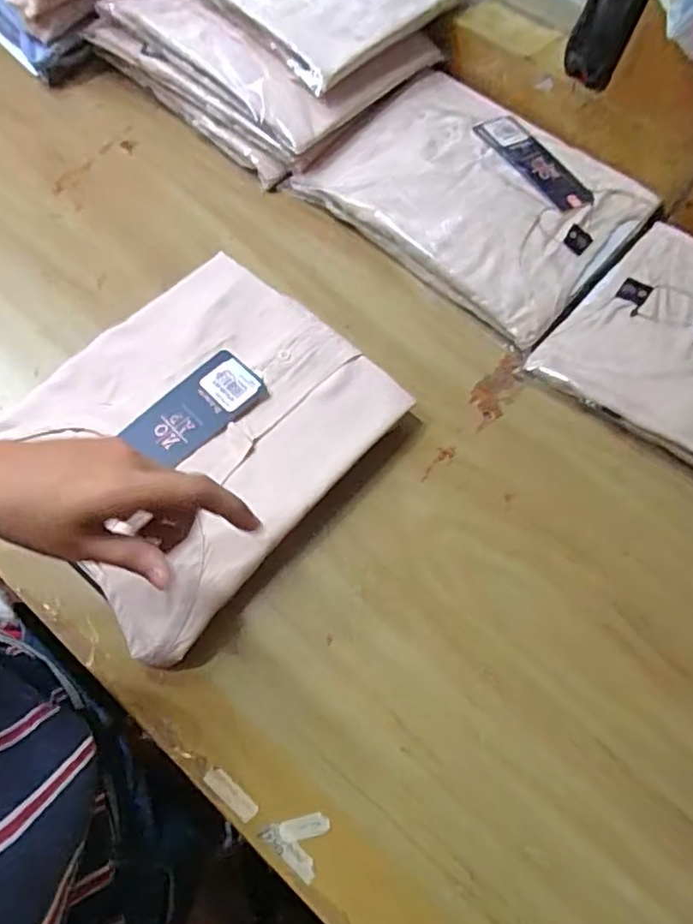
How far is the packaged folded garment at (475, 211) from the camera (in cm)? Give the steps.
Opposite edges: (369, 117), (597, 277)
Real span: about 24.5 cm
Apparent span = sqrt((597 - 369)^2 + (277 - 117)^2) = 279 px
Focal length: about 640 px
Depth = focal length * real span / apparent span = 640 * 24.5 / 279 = 56.2 cm
